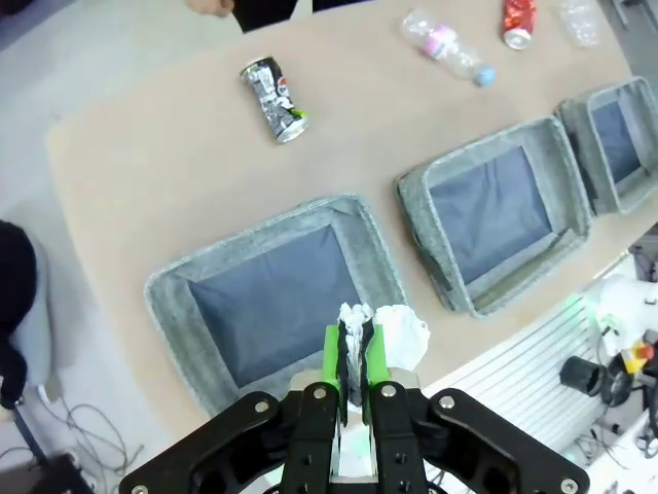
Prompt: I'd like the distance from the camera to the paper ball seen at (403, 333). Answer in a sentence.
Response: I'd estimate 153 millimetres.

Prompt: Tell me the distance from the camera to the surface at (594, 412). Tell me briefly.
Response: Maybe 815 millimetres.

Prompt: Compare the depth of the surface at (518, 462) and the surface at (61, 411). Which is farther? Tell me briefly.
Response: The surface at (61, 411), I'd say.

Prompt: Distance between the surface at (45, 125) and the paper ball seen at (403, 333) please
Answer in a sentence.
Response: It's about 1750 millimetres.

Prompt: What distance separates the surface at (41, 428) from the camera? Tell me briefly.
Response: Around 1208 millimetres.

